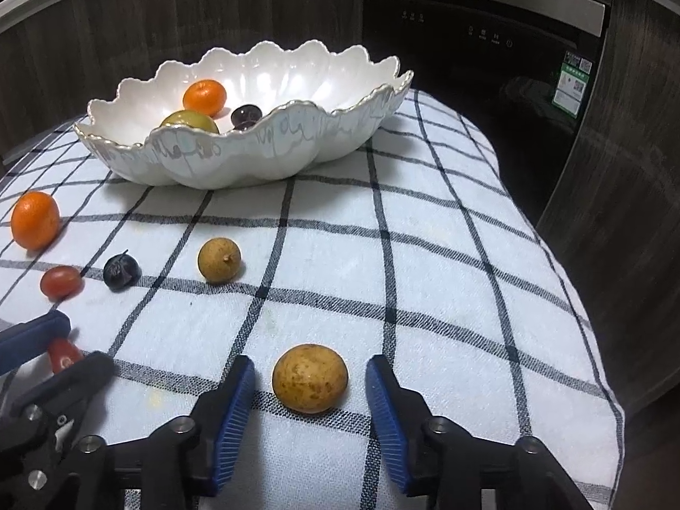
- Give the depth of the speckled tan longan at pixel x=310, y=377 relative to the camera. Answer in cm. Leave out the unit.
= 10.5
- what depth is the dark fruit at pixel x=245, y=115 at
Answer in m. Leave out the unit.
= 0.255
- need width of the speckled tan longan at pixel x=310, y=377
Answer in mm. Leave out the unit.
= 27
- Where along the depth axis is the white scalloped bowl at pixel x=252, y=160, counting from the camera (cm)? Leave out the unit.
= 17.1
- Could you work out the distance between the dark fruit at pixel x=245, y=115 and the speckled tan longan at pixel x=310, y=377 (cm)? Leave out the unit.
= 23.8
